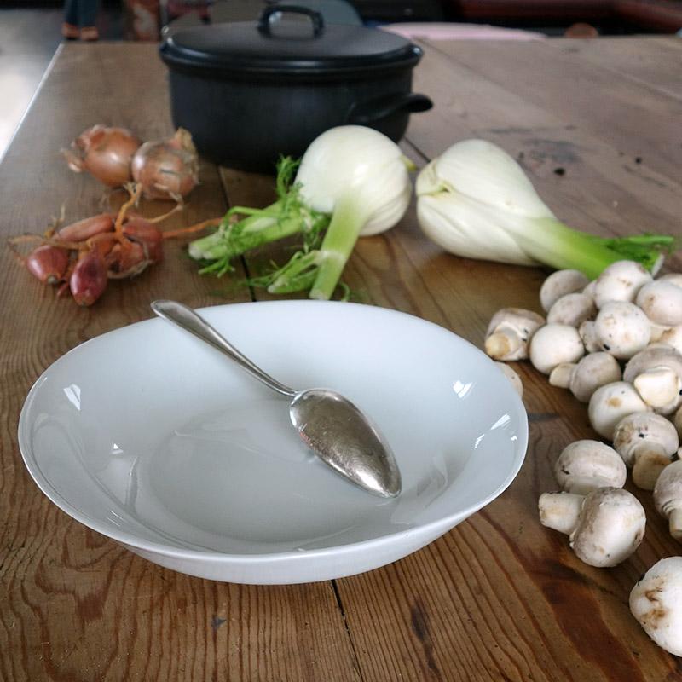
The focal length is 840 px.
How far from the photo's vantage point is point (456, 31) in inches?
115

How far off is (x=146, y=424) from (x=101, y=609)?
13 cm

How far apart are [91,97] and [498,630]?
130 centimetres

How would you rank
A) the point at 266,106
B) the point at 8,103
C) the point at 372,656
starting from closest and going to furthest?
the point at 372,656
the point at 266,106
the point at 8,103

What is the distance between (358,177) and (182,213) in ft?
0.80

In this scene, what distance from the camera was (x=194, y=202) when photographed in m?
1.02

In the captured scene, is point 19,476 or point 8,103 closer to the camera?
point 19,476

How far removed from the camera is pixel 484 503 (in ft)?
1.25

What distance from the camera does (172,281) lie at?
0.82 m

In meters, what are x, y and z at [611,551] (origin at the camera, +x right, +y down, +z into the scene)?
(0.14, 0.11, 0.45)

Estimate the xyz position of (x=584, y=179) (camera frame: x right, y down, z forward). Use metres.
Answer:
(0.32, -0.21, 1.11)

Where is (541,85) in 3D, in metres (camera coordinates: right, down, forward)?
(0.39, -0.50, 1.63)

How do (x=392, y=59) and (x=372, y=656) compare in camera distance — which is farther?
(x=392, y=59)

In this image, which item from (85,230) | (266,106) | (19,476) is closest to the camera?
(19,476)

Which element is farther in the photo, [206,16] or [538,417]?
[206,16]

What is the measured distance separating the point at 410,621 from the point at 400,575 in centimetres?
3

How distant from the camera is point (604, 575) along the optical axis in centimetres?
46

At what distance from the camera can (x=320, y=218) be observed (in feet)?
2.82

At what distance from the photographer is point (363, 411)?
1.77 feet

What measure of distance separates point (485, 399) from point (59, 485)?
0.24 meters

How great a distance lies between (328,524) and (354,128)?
0.54 m

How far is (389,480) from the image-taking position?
47cm

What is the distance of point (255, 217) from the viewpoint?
844 mm
